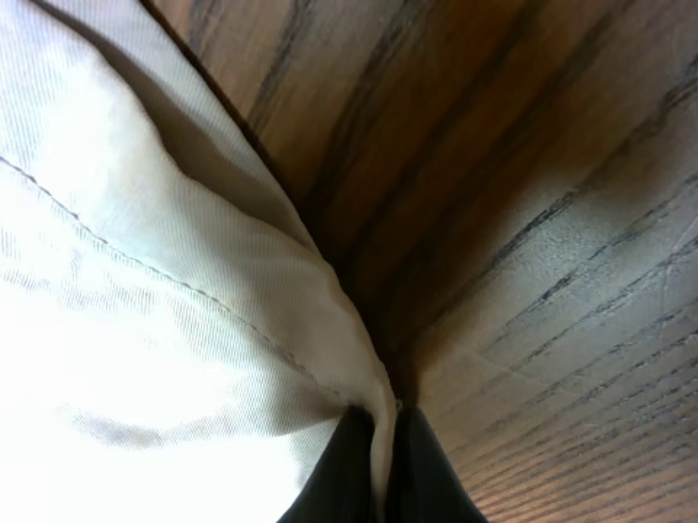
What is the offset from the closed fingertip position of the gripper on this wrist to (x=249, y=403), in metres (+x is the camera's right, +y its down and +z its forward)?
(-0.026, -0.006, 0.001)

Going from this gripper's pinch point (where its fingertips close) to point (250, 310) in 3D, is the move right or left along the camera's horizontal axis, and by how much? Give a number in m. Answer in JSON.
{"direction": "left", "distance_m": 0.023}

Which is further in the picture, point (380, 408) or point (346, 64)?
point (380, 408)

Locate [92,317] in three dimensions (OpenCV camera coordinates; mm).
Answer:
(-48, 10, 91)

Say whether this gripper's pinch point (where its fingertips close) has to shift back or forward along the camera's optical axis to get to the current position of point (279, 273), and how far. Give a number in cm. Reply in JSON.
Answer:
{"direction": "back", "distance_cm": 1.7}

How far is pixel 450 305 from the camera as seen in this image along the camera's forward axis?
78mm

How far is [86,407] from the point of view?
0.110 metres

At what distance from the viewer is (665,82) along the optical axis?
0.051 m

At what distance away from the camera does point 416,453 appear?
0.070m

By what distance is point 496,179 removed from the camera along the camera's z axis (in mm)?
63

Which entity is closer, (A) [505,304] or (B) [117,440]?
(A) [505,304]

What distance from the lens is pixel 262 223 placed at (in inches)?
2.91

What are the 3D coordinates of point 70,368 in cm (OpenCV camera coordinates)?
(-5.8, 2.2, 10.2)

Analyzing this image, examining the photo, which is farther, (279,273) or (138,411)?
(138,411)

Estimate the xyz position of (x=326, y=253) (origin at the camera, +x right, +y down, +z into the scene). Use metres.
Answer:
(-0.003, -0.001, 0.077)

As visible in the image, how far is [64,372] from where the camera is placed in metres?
0.103

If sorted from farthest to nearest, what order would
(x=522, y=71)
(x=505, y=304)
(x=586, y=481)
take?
(x=586, y=481) → (x=505, y=304) → (x=522, y=71)

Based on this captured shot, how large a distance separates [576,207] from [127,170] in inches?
2.55

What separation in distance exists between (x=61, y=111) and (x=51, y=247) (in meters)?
0.026

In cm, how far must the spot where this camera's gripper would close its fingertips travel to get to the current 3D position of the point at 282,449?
2.4

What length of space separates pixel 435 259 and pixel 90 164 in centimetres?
5.4

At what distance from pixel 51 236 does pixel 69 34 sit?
35mm

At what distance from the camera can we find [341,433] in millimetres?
78

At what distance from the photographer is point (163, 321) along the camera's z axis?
8.8 centimetres

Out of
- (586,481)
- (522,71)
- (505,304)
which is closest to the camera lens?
(522,71)

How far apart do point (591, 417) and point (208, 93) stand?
0.087 m
